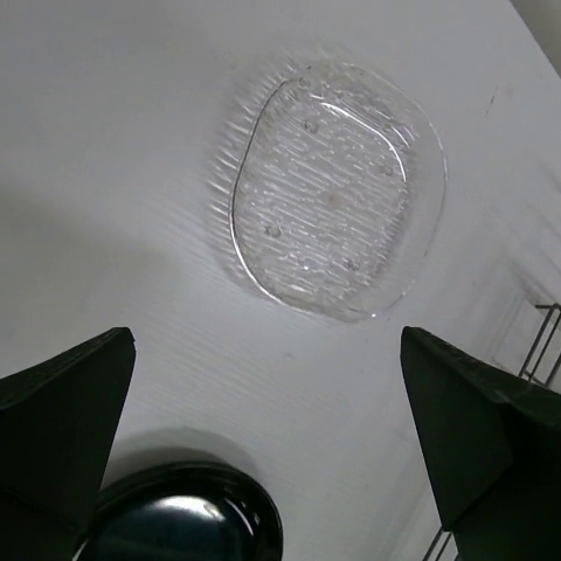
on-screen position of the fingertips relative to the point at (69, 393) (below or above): above
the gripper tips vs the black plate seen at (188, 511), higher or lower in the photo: higher
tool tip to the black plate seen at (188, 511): 16.8cm
